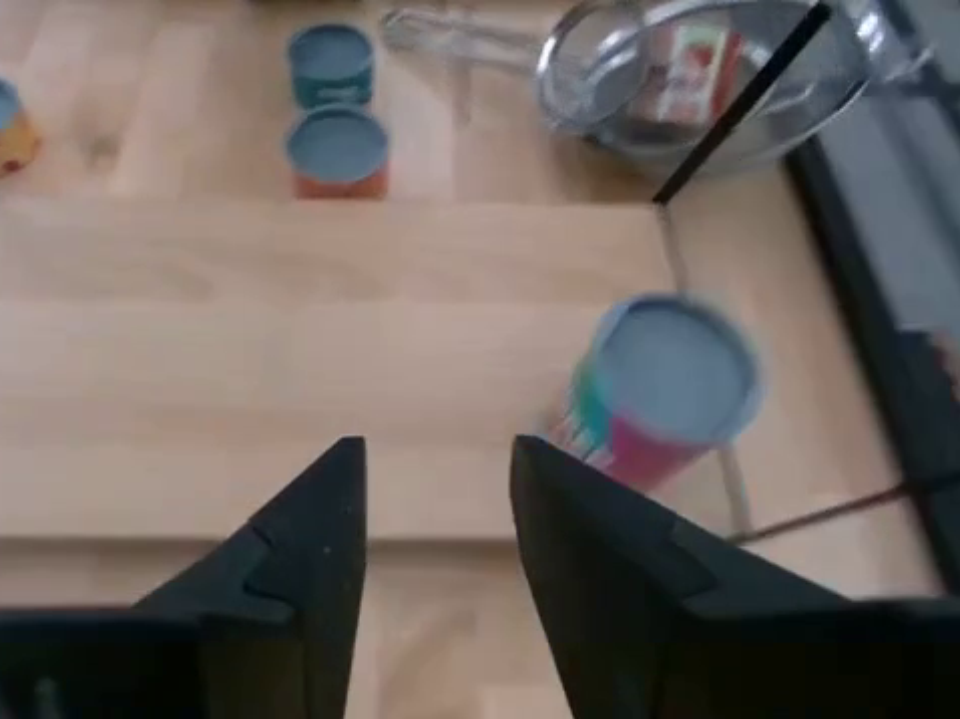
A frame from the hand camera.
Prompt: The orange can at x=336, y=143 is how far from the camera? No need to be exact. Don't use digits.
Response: Forty centimetres

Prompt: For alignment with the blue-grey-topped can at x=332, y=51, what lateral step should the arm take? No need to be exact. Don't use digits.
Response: Five centimetres left

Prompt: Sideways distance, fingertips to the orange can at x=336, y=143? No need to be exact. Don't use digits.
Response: Four centimetres left

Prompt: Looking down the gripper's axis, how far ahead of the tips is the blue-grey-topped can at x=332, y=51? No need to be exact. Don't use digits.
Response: Forty-three centimetres

